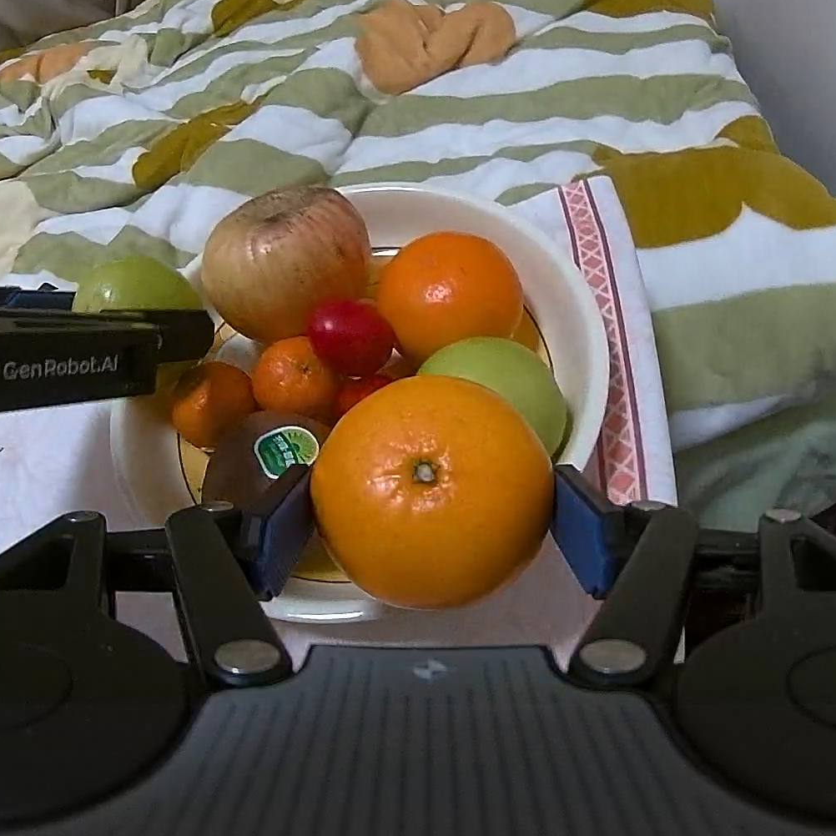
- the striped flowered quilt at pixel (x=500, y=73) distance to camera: 73.5 centimeters
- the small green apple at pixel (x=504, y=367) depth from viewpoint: 19.8 centimeters
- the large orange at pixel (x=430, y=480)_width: 4.8 centimeters
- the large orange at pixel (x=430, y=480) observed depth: 11.6 centimeters
